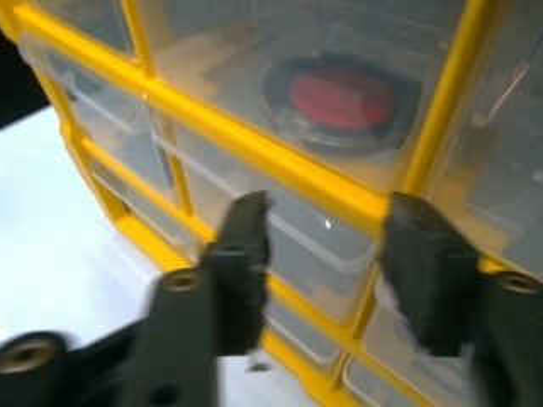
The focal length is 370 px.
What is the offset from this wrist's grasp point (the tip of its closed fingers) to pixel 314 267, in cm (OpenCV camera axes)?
(0.5, 2.3, 5.7)

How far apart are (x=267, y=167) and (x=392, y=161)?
0.049 metres

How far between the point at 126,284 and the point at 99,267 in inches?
1.37

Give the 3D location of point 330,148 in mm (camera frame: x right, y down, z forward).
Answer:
(19, -18, 120)

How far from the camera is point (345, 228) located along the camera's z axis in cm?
13.0

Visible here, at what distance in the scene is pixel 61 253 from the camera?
36.4 cm

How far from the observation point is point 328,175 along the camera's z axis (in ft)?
0.408

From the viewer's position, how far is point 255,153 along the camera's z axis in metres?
0.136

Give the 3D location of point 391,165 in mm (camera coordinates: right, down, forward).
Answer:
(34, -11, 104)

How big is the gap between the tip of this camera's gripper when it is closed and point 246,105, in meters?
0.054

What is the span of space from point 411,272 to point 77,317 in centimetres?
32.3

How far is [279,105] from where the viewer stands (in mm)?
125

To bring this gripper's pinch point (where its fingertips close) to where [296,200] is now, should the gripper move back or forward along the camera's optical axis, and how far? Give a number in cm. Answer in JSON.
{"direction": "forward", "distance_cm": 2.7}

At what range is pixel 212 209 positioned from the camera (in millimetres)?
211

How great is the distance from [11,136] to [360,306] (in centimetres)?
50.4

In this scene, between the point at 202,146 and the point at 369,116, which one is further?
the point at 202,146

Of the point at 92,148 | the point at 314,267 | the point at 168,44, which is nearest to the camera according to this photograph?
the point at 168,44

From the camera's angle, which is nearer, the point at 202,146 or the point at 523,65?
the point at 523,65

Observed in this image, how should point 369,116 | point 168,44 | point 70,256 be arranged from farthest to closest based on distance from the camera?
point 70,256 > point 168,44 > point 369,116

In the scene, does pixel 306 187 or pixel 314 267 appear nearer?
pixel 306 187

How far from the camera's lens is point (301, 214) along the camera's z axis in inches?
5.55

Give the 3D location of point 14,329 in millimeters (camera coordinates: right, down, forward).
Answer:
(-213, 105, 316)

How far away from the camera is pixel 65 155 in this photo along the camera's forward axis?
17.93 inches

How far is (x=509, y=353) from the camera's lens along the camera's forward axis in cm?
5.5

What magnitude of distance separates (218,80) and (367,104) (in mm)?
62

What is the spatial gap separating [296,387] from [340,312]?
0.440 feet

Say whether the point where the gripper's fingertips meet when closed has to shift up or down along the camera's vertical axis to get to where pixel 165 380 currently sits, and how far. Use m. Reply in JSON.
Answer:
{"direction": "down", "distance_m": 0.017}
